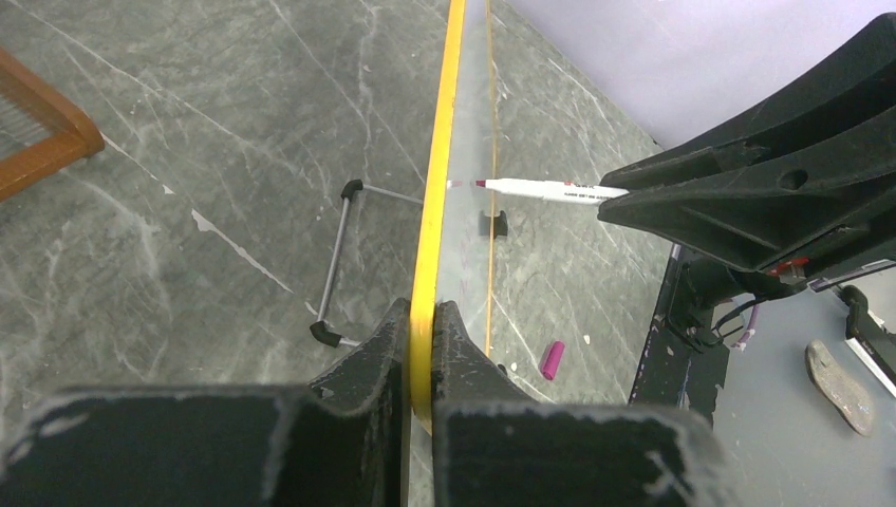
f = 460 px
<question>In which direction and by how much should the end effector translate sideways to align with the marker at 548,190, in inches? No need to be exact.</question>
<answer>It's 2in to the right.</answer>
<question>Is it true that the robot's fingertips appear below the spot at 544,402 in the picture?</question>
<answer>Nope.</answer>
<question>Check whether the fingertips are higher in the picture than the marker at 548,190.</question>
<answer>Nope.</answer>
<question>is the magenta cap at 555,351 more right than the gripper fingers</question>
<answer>yep</answer>
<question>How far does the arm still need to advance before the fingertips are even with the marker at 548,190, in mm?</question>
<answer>About 88mm along the axis.</answer>
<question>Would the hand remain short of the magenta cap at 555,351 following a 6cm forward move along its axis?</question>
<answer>yep</answer>
